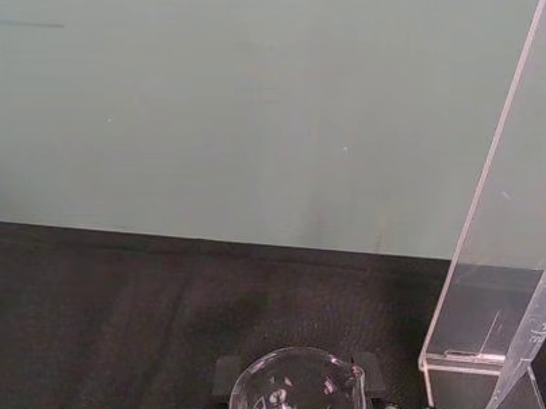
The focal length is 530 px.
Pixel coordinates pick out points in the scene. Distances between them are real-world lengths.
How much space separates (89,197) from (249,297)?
58.4cm

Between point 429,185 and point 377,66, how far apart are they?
0.198m

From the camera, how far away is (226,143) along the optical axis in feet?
2.316

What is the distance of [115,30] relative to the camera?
609 mm

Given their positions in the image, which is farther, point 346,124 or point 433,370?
point 346,124

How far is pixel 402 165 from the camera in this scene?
0.706 metres

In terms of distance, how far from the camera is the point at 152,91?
658 mm

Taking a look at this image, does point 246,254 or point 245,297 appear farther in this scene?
point 246,254

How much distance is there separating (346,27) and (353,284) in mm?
395

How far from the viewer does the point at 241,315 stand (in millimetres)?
255

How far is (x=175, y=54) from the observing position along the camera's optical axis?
2.047 ft

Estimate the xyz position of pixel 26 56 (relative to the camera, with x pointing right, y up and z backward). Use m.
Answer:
(-0.298, 0.180, -0.637)

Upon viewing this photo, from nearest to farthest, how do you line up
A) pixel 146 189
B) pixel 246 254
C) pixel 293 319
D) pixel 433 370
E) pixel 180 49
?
pixel 433 370 → pixel 293 319 → pixel 246 254 → pixel 180 49 → pixel 146 189

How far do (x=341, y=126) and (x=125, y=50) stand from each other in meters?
0.279

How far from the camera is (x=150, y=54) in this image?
62.6 cm

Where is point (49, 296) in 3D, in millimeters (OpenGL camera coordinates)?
(-108, -44, -258)

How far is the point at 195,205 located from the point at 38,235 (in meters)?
0.494

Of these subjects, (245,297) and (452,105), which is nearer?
(245,297)

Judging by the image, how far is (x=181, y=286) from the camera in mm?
267

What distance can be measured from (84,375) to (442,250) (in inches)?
26.50

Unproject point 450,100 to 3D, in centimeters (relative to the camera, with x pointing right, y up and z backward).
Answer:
(21.3, 12.5, -63.3)

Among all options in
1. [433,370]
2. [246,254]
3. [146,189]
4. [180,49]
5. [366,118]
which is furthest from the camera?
[146,189]

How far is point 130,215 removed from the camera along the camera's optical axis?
2.636 ft
